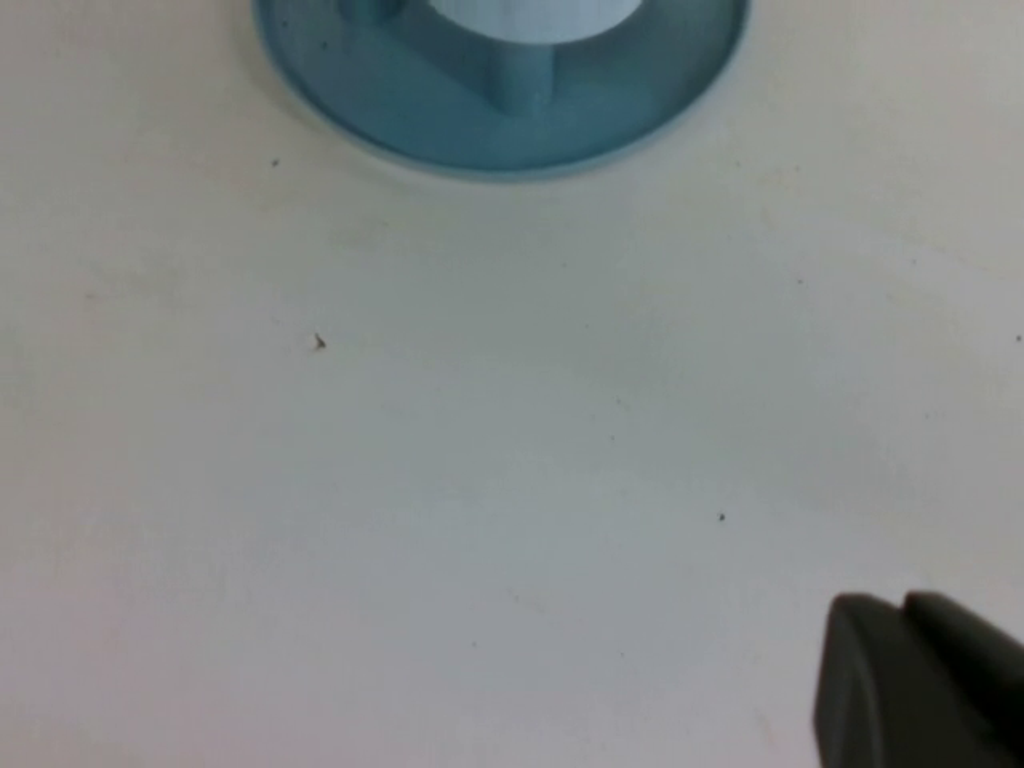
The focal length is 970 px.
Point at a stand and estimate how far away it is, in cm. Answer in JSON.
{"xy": [482, 130], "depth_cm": 35.2}
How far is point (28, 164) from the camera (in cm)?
35.1
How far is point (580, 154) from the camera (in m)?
0.347
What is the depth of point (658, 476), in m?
0.303
